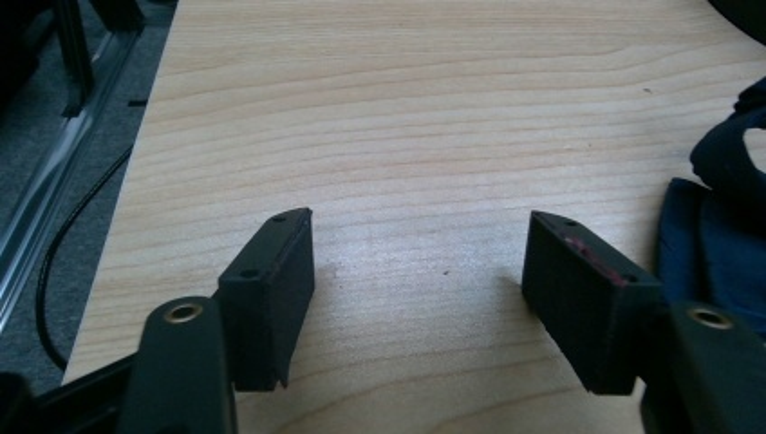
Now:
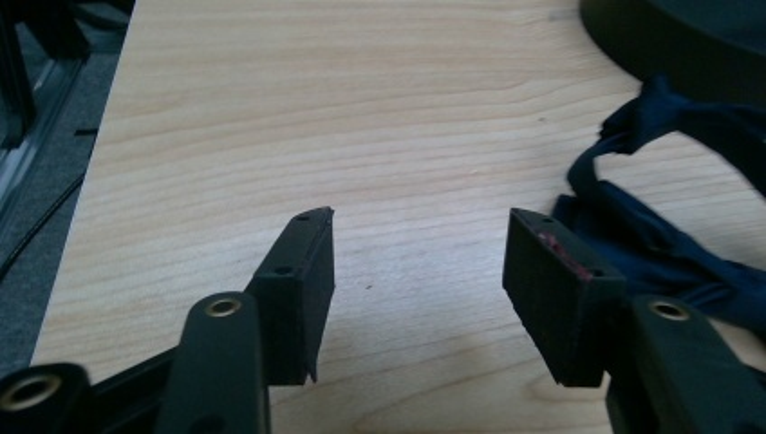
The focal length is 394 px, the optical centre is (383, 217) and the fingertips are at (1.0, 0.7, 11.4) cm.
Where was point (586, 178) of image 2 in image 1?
[720, 157]
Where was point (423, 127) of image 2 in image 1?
[507, 94]
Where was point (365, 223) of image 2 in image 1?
[441, 199]
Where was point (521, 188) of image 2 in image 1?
[623, 169]
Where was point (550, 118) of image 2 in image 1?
[657, 89]
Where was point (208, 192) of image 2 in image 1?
[266, 156]
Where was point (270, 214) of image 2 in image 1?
[333, 183]
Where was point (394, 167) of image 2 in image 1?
[474, 137]
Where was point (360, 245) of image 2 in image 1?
[435, 224]
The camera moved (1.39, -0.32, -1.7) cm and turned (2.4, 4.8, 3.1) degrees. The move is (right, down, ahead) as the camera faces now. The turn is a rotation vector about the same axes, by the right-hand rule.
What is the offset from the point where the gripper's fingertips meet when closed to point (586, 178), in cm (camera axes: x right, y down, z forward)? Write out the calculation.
Same point in image 1: (720, 157)
Lens distortion: small
Corrected for the turn = (720, 157) rotated by (-2.4, -4.8, -3.1) degrees = (662, 161)
Parallax in x = 662 − 586 = 76 px
Pixels from centre = 662 − 383 = 279 px
Depth = (focal length × move right − pixels from centre × move ahead) ÷ parallax = (394 × 1.39 − 279 × (-1.7)) ÷ 76 = (547.66 − (-474.3)) ÷ 76 = 1021.96 ÷ 76 = 13.4 cm
Right of the camera = (x − centre x) × depth ÷ focal length = (586 − 383) × 13.4 ÷ 394 = 6.9 cm
Down from the camera = (y − centre y) × depth ÷ focal length = (178 − 217) × 13.4 ÷ 394 = -1.3 cm
Offset = (right, down, depth) − fingertips = (6.9, -1.3, 13.4) − (1.0, 0.7, 11.4) = (5.9, -2.0, 2.0) cm
Between the fingers? no
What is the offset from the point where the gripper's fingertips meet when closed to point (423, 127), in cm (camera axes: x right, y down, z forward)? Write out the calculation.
Same point in image 1: (507, 94)
Lens distortion: small
Corrected for the turn = (507, 94) rotated by (-2.4, -4.8, -3.1) degrees = (464, 109)
Parallax in x = 464 − 423 = 41 px
Pixels from centre = 464 − 383 = 81 px
Depth = (focal length × move right − pixels from centre × move ahead) ÷ parallax = (394 × 1.39 − 81 × (-1.7)) ÷ 41 = (547.66 − (-137.7)) ÷ 41 = 685.36 ÷ 41 = 16.7 cm
Right of the camera = (x − centre x) × depth ÷ focal length = (423 − 383) × 16.7 ÷ 394 = 1.7 cm
Down from the camera = (y − centre y) × depth ÷ focal length = (127 − 217) × 16.7 ÷ 394 = -3.8 cm
Offset = (right, down, depth) − fingertips = (1.7, -3.8, 16.7) − (1.0, 0.7, 11.4) = (0.7, -4.5, 5.3) cm
Between the fingers? no
